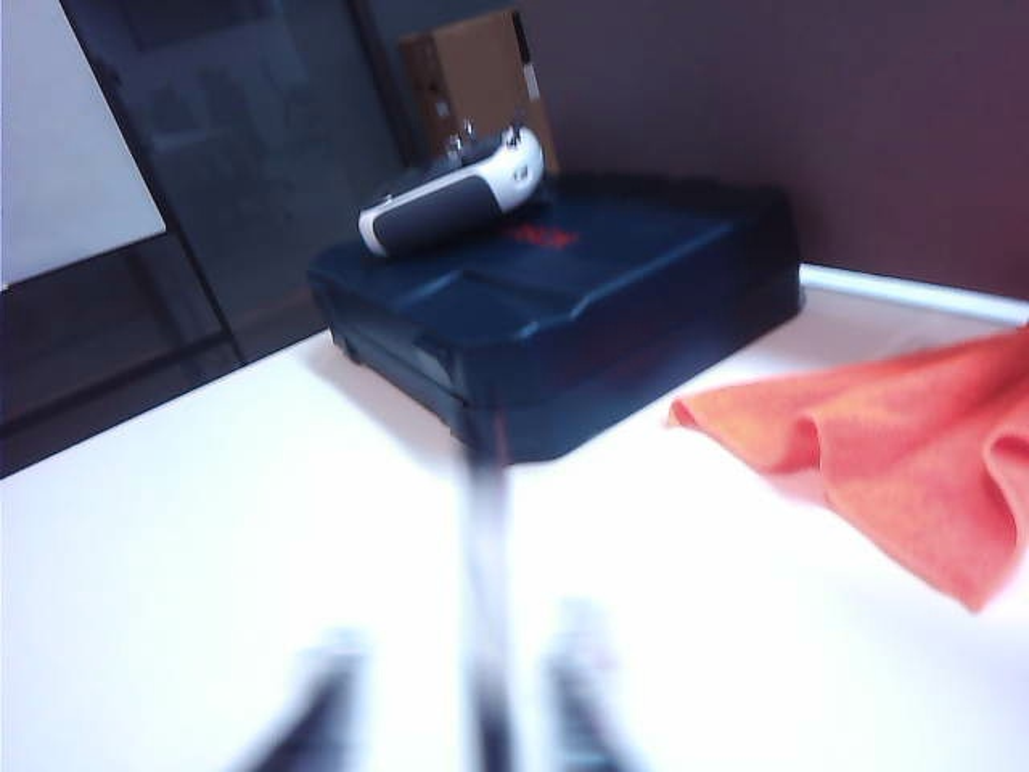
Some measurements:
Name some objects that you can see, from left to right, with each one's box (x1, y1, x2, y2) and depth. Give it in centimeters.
black plastic case: [309, 177, 802, 463], 41.4 cm
white remote controller: [359, 122, 543, 257], 57.6 cm
brown cardboard box: [399, 8, 558, 172], 256.5 cm
orange cloth: [672, 326, 1029, 610], 35.8 cm

